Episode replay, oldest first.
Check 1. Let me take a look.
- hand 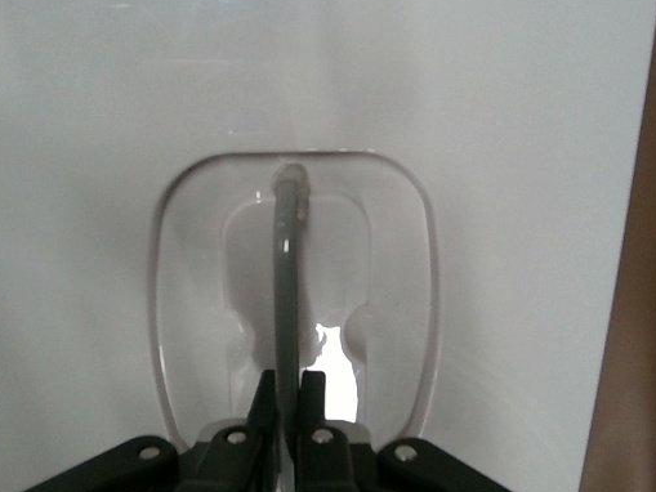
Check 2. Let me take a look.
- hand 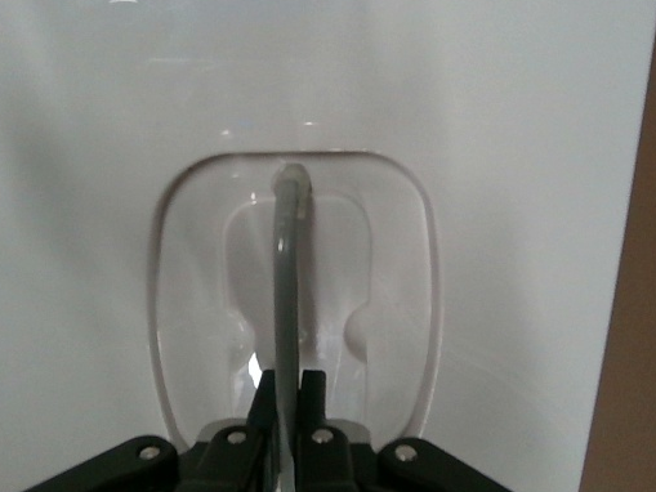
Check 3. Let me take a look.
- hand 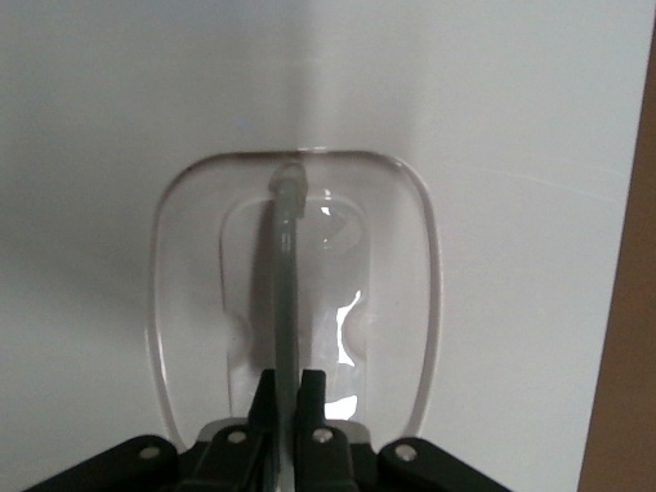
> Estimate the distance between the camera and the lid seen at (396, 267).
~8.5 inches
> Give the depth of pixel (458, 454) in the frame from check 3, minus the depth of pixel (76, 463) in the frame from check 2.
1.6 inches
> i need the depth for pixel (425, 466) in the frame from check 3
~4.2 inches
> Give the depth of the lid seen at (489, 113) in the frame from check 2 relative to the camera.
~7.1 inches
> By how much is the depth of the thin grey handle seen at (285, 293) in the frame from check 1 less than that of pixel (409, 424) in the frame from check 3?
3.5 inches
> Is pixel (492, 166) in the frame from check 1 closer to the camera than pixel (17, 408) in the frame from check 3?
yes
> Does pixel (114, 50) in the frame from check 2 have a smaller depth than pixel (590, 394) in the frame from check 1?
yes
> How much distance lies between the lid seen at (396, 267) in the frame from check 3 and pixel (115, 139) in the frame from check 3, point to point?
~5.0 inches
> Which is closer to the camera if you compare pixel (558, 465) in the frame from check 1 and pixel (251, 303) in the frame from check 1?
pixel (251, 303) in the frame from check 1
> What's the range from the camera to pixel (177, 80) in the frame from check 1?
~6.5 inches
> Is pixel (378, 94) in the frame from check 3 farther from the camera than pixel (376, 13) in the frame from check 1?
yes
